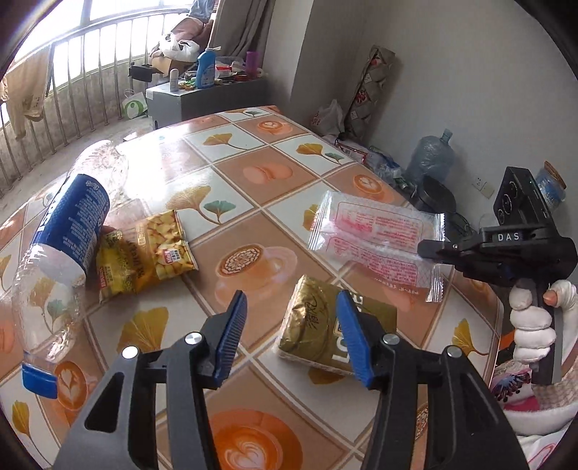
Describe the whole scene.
A table covered in white and orange-brown tiles with leaf and cup designs holds a plastic bottle, gold packaging and a clear wrapper with pink markings. Black gripper fingers with blue pads reach in from the bottom, and a hand in a whitish glove holds another black gripper-like tool at the right. Behind the table are a railing, a small dark unit with items on top, and a large bluish water bottle near a grey wall.
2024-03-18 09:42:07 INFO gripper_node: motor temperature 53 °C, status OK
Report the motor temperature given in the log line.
53 °C
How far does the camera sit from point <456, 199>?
~1245 millimeters
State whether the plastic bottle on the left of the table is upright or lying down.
Lying down
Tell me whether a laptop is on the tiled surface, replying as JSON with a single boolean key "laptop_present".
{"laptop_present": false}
